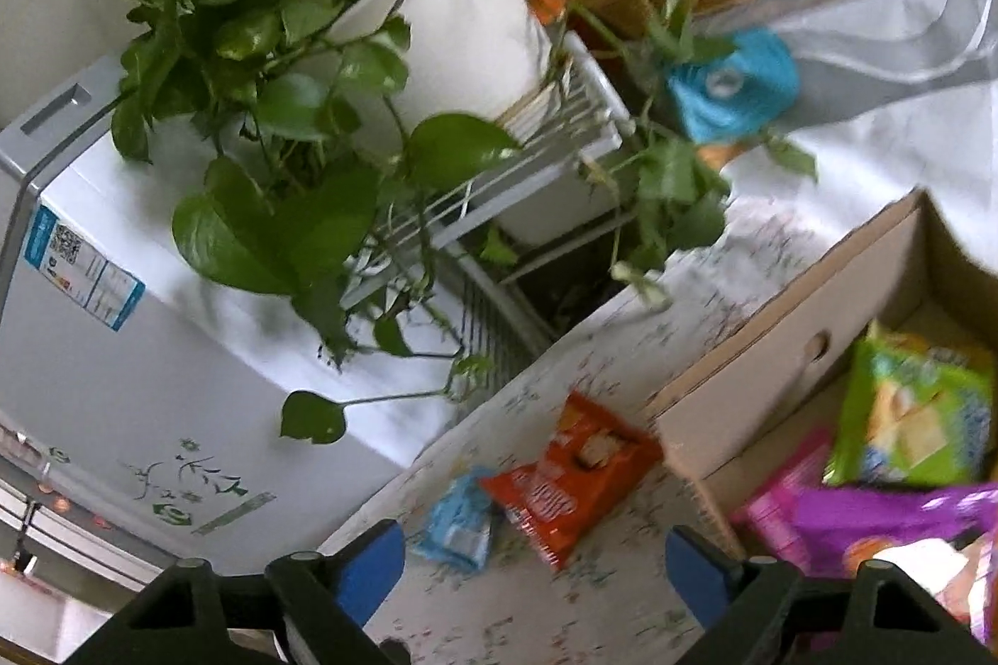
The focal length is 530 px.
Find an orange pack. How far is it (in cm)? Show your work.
Position in the image: (594, 460)
Edge pixels: (519, 526), (624, 422)
Apparent size = √((624 - 519)² + (526 - 422)²) = 148 px
Actual size ≈ 9.2 cm
Distance = focal length · actual size / apparent size = 530 · 9.2 / 148 = 32.9 cm
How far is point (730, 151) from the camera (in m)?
0.36
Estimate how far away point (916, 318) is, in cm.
24.1
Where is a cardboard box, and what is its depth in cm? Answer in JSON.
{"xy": [733, 418], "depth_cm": 25.0}
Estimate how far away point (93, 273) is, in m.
0.26
